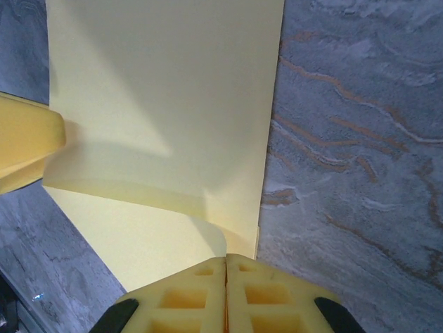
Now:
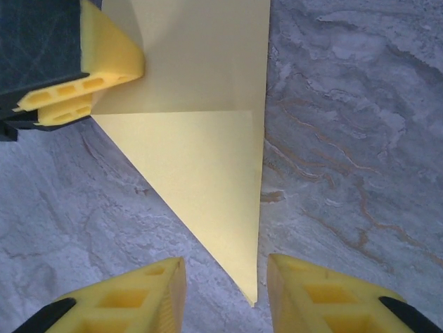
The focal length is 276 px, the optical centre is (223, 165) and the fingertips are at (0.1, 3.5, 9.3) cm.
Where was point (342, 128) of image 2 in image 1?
[384, 70]
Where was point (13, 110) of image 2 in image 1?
out of view
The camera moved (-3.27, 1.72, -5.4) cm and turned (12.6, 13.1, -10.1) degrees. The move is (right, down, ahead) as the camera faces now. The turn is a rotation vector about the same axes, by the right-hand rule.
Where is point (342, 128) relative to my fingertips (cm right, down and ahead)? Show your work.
Same point in image 1: (384, 70)
Lens distortion: small
Without the rotation = (384, 70) rotated by (-12.6, -13.1, 10.1) degrees = (311, 160)
Shift in y = 160 - 128 = 32 px
Pixels from centre = 160 - 165 = -5 px
Depth = (focal length × move down - pixels from centre × move ahead) / shift = (276 × 1.72 - (-5) × (-5.4)) / 32 = (474.72 - 27) / 32 = 447.72 / 32 = 14.0 cm
Right of the camera = (x - centre x) × depth / focal length = (342 - 223) × 14.0 / 276 = 6.0 cm
Down from the camera = (y - centre y) × depth / focal length = (128 - 165) × 14.0 / 276 = -1.9 cm
Offset = (right, down, depth) - fingertips = (6.0, -1.9, 14.0) - (0.1, 3.5, 9.3) = (5.9, -5.4, 4.7) cm
Would the fingertips close on that exact spot? no
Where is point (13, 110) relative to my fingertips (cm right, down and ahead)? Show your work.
Same point in image 1: out of view, so can't triangulate
Depth ≈ 12.4 cm
Right of the camera ≈ -9.6 cm
Down from the camera ≈ -2.5 cm
Offset = (right, down, depth) - fingertips = (-9.6, -2.5, 12.4) - (0.1, 3.5, 9.3) = (-9.7, -6.0, 3.1) cm
Would the fingertips close on that exact spot? no
